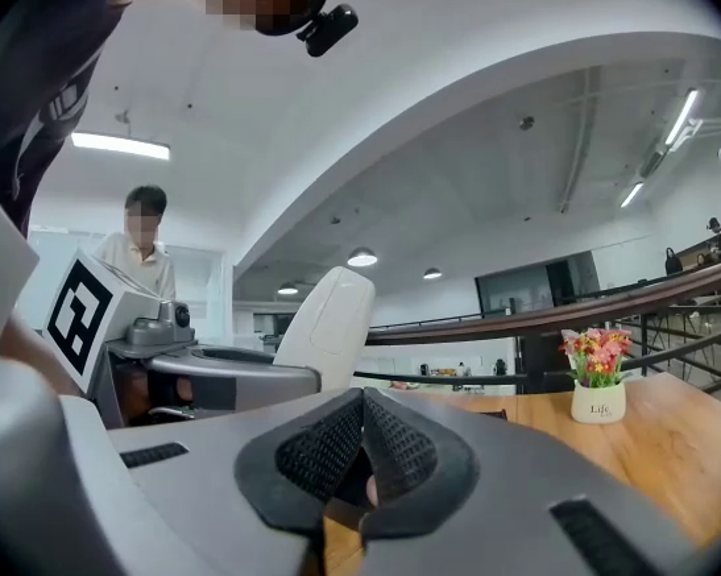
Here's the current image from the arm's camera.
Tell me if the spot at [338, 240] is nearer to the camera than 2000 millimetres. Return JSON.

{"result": false}

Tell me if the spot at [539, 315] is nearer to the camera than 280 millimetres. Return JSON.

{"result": false}

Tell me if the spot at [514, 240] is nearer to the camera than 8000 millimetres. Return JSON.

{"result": true}

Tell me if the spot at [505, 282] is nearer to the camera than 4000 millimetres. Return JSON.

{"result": false}

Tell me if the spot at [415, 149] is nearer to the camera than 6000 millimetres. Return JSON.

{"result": true}

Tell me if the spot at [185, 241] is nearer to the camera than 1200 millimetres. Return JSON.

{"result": false}

